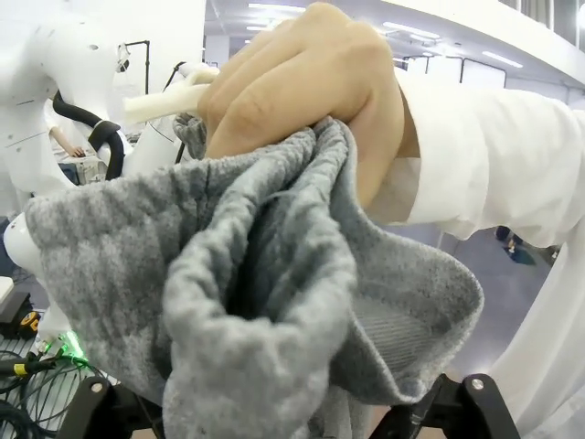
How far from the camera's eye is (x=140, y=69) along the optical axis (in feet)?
7.18

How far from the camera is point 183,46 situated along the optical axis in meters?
3.51

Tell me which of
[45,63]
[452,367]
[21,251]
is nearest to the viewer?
[45,63]

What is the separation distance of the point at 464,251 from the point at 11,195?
451.2 centimetres

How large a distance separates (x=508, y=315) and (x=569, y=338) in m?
2.16

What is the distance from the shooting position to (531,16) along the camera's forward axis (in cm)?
331.1

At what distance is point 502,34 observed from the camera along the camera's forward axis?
3.61m

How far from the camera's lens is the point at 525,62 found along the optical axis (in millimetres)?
4292

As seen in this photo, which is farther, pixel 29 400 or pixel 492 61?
pixel 492 61

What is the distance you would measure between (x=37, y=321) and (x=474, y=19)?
213.11 inches

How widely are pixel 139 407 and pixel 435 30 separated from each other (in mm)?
5862

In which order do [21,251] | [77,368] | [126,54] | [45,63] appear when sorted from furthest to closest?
[126,54], [77,368], [21,251], [45,63]

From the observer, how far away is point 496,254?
2.88 m

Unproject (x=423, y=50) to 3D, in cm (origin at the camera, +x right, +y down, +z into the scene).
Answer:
(261.4, -354.5, 558.4)

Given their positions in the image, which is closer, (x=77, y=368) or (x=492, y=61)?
(x=77, y=368)

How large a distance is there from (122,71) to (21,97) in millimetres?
2110

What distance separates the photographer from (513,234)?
305.7 cm

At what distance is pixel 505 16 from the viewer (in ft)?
11.31

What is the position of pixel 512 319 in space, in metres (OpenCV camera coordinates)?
(1.619, 0.664, 2.004)

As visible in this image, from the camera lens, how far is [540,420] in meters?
0.34

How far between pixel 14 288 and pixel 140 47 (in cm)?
206.2

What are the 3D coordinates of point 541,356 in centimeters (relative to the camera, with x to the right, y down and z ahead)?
(36.6, 18.6, 36.3)

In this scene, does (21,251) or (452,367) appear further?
(452,367)
